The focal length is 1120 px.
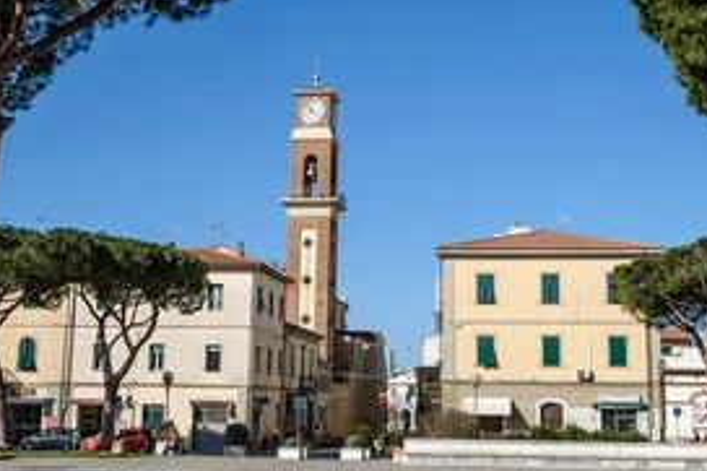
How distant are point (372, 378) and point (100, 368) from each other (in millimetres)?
27526

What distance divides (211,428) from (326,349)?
15.8m

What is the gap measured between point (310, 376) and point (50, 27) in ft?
160

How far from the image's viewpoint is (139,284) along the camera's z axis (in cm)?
3866

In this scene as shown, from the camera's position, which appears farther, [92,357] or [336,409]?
[336,409]

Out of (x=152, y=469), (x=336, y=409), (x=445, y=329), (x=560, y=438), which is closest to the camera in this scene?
(x=152, y=469)

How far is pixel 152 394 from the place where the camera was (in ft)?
170

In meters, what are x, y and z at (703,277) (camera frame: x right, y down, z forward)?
(11.89, 1.40, 37.76)

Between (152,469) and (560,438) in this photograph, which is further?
(560,438)

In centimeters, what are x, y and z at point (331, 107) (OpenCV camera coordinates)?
(-123, -717, 6236)

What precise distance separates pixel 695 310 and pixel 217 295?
2222 centimetres

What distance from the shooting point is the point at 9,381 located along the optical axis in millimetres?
52323

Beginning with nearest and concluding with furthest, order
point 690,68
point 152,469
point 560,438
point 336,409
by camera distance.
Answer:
point 690,68 < point 152,469 < point 560,438 < point 336,409

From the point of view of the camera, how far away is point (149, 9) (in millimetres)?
12834

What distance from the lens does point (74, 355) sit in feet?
172

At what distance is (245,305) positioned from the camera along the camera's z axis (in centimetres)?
5164

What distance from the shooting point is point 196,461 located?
34258 mm

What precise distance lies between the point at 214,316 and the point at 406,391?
2432 cm

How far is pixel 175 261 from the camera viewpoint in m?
39.6

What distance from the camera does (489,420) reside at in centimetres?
4604

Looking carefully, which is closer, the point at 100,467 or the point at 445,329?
the point at 100,467

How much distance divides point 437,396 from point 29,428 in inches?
755

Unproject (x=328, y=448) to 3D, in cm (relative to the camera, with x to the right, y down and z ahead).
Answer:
(-110, 964, 5118)
